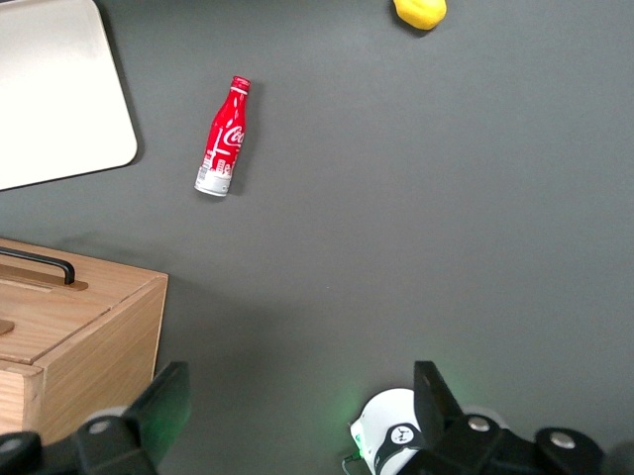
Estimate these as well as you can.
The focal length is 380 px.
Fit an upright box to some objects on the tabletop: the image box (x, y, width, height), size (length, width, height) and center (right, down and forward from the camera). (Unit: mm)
1. red coca-cola bottle: [194, 76, 57, 120]; [184, 50, 49]; [-143, -161, 611] mm

